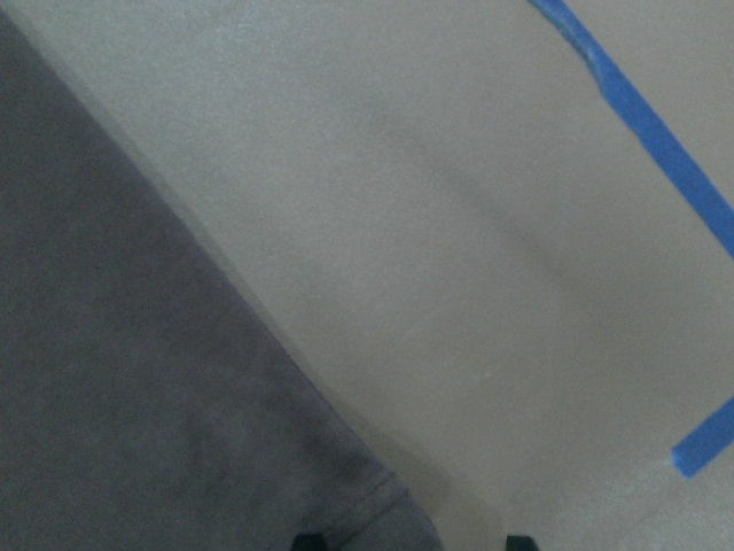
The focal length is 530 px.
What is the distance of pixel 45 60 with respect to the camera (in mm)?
163

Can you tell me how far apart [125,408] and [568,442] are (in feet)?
0.427

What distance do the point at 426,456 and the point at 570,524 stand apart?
4.7 cm

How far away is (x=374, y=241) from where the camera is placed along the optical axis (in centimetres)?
16.2

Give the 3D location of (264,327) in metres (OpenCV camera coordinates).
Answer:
(-0.031, 0.016, 0.157)

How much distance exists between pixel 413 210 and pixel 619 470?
0.325ft

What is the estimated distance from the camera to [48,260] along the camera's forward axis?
15.7cm

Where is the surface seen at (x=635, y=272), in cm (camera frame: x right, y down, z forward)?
(8.2, 0.0, 16.3)

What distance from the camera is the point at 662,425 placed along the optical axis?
0.523 feet

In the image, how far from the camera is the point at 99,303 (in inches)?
6.14

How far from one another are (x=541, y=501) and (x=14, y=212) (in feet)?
0.585

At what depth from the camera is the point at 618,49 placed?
0.170 metres

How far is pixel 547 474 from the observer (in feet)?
0.514

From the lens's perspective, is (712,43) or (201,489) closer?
(201,489)

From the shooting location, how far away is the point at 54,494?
0.493 ft

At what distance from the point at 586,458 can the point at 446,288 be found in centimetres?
6.5

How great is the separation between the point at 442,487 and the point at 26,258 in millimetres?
140

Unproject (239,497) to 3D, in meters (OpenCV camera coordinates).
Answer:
(-0.037, 0.064, 0.152)

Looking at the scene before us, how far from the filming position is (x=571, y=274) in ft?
0.534
